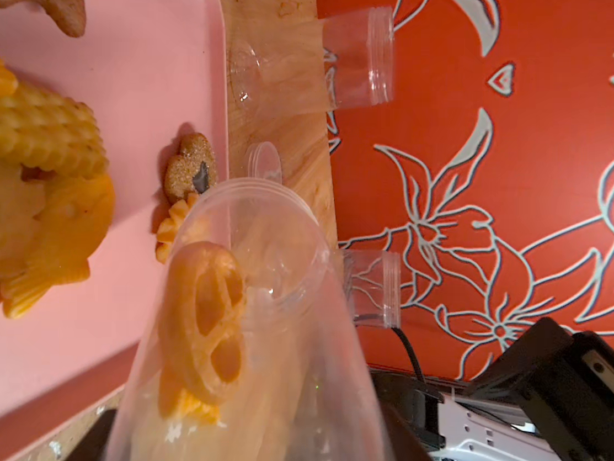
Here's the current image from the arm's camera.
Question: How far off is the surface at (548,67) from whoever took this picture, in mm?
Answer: Approx. 600 mm

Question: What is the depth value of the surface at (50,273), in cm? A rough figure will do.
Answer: Approx. 12 cm

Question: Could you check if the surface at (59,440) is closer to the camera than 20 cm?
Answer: Yep

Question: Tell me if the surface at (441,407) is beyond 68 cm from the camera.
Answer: Nope

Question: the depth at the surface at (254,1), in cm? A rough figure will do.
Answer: Approx. 33 cm

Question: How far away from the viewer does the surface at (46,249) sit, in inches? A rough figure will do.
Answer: Approx. 5 in

